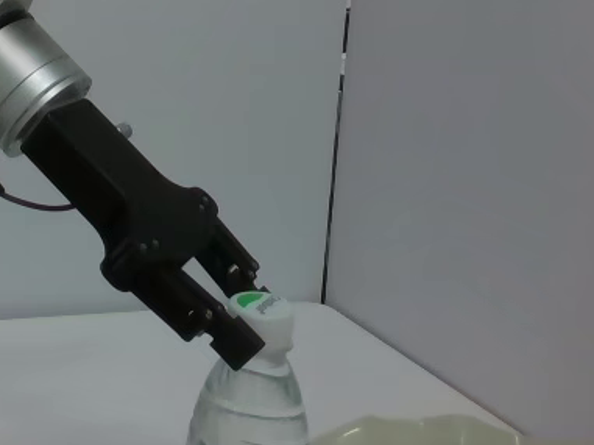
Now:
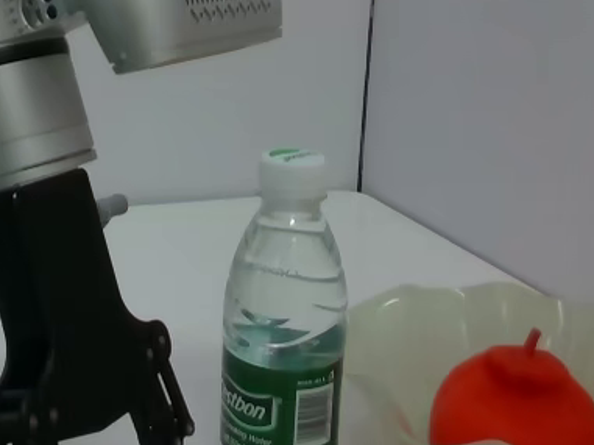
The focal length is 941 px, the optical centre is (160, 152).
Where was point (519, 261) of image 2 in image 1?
[478, 384]
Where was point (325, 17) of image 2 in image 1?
[292, 132]
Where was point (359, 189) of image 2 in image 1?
[323, 301]
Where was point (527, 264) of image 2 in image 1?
[486, 387]
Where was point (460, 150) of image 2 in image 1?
[421, 269]
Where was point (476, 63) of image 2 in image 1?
[436, 186]
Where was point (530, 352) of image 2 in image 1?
out of view
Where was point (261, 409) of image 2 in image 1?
out of view
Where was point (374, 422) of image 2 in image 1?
out of view
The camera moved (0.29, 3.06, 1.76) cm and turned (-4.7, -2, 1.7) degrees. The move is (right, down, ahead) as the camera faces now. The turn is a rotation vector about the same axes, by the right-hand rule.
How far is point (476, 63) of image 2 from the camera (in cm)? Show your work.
Same point in image 1: (436, 186)
Lens distortion: small
Corrected for the turn = (436, 186) rotated by (4.7, 2, -1.7) degrees = (472, 100)
Shift in y = 100 - 63 = 37 px
Pixels from centre = 100 - 152 = -52 px
Depth = (focal length × move down - pixels from centre × move ahead) / shift = (941 × 3.06 - (-52) × 1.76) / 37 = (2879.46 - (-91.52)) / 37 = 2970.98 / 37 = 80.3 cm
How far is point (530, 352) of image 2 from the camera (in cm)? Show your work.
Same point in image 1: out of view, so can't triangulate
Depth ≈ 48.6 cm
